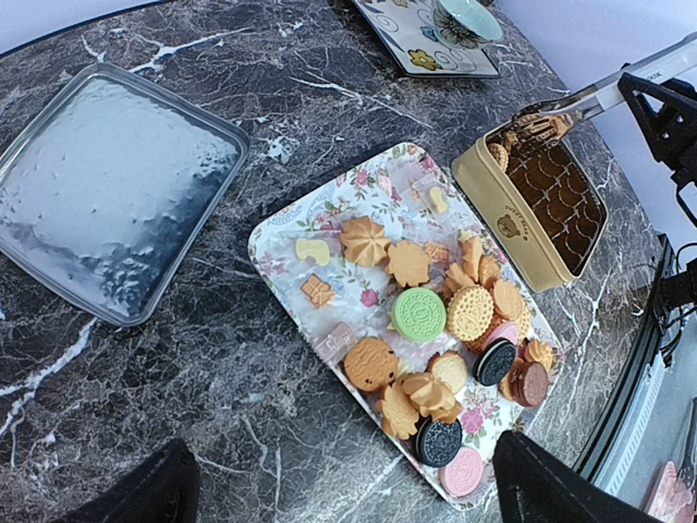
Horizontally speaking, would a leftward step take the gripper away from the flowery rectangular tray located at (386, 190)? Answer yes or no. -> yes
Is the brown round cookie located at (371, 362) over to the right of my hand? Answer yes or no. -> yes
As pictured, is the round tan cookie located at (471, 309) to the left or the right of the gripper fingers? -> right
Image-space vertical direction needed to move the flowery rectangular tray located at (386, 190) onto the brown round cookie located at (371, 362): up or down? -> down
